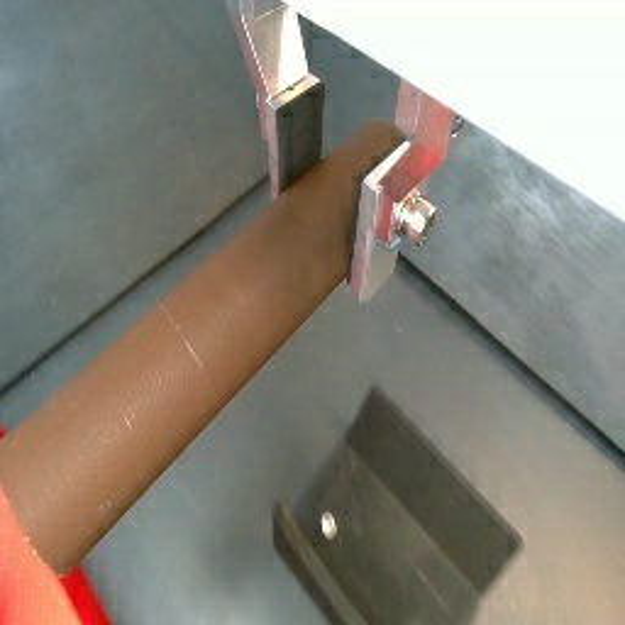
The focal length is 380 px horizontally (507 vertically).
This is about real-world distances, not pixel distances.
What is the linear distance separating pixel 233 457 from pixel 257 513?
3.6cm

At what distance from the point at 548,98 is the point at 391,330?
290 millimetres

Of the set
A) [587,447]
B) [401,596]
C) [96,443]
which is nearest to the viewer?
[96,443]

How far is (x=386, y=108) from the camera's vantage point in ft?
1.25

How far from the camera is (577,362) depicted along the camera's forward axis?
0.31 m

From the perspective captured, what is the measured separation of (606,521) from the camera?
28.3cm

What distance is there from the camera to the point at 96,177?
0.32 m

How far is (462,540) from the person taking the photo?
253 millimetres

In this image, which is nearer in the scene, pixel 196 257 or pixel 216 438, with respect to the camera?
pixel 216 438

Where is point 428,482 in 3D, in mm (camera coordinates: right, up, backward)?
(85, -86, -262)

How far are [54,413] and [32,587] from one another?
150 millimetres

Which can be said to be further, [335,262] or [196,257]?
[196,257]

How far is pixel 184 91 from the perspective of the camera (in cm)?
35.6

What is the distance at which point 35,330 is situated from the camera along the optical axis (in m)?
0.30

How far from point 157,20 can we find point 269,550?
344mm

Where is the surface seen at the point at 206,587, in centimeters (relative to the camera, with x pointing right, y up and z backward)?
(-6.5, -13.3, -24.8)

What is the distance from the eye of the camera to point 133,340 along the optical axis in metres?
0.11

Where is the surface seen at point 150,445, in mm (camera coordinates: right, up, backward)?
(-43, -27, -106)

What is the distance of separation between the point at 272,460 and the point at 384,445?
0.08 m

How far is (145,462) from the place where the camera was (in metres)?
0.11

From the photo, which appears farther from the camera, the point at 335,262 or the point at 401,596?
the point at 401,596

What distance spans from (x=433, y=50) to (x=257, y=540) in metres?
0.25

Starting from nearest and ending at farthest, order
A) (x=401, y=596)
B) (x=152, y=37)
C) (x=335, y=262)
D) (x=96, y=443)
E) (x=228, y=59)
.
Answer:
1. (x=96, y=443)
2. (x=335, y=262)
3. (x=401, y=596)
4. (x=152, y=37)
5. (x=228, y=59)
